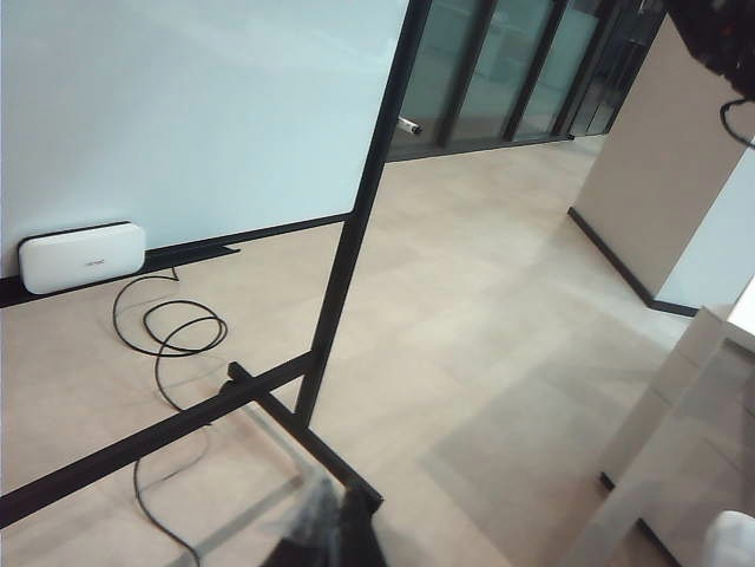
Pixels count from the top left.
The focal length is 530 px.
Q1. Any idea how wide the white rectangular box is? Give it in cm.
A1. 6.0

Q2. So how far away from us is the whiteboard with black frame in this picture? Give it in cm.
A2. 61.9

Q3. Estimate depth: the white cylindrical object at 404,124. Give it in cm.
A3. 91.0

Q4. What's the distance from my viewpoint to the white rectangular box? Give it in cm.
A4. 56.1

